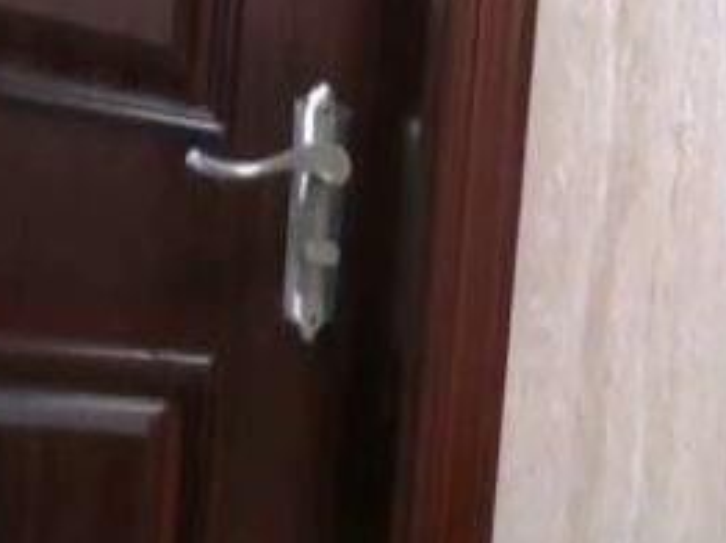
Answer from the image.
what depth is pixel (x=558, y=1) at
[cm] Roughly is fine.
68 cm

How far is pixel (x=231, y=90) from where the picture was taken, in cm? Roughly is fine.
71 cm

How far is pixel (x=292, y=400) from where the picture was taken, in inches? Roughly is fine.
28 in

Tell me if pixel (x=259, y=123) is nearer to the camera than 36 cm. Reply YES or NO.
NO

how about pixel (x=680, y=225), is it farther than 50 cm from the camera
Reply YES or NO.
YES

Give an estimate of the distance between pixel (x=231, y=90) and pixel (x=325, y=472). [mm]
231 mm

